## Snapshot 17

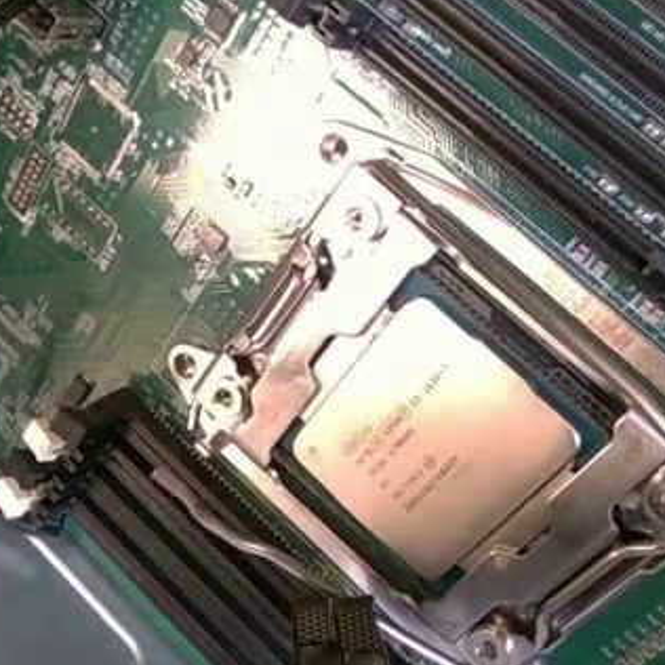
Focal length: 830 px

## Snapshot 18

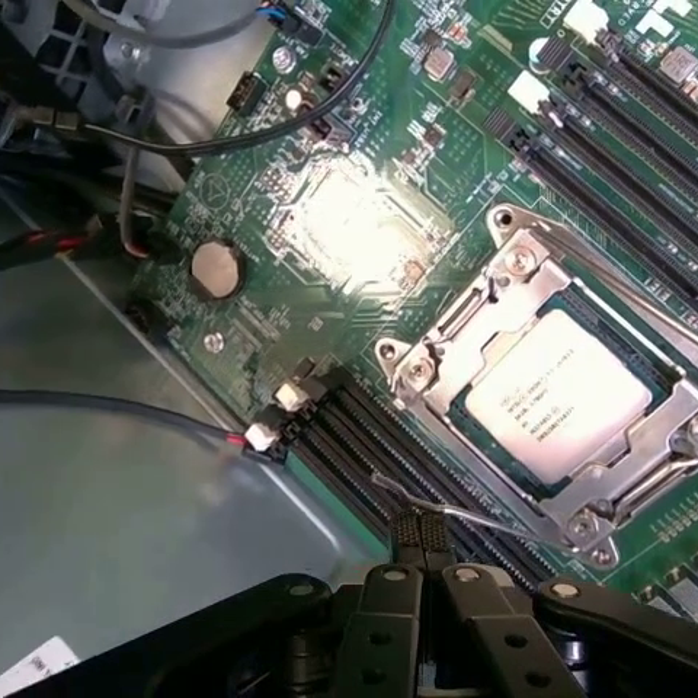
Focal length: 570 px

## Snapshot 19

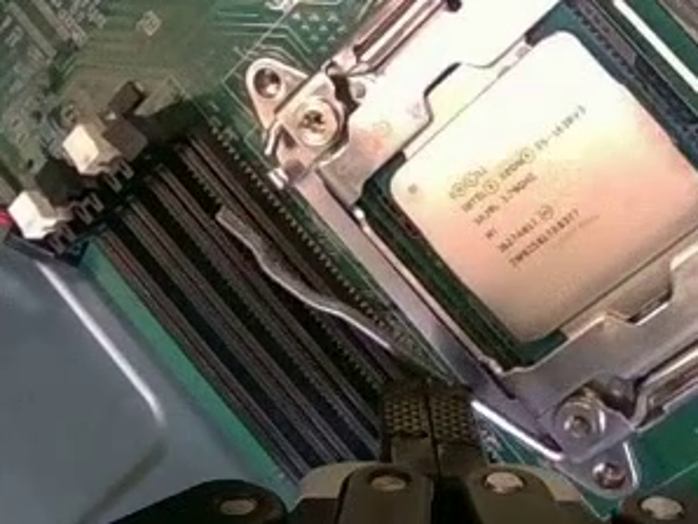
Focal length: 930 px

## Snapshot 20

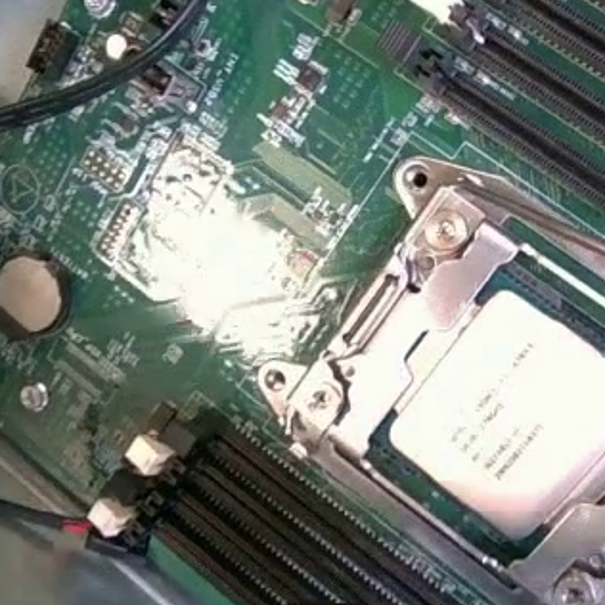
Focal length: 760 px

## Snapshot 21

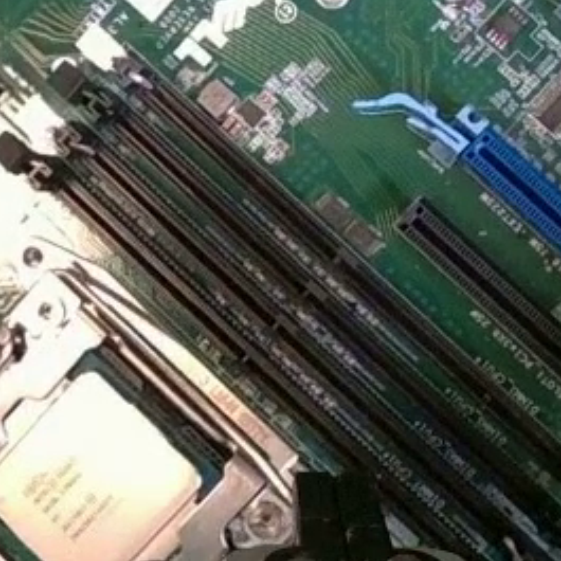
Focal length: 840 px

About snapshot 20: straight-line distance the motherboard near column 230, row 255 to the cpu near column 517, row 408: 7 cm
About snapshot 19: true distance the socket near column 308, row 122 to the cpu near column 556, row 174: 4 cm
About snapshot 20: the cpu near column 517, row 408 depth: 16 cm
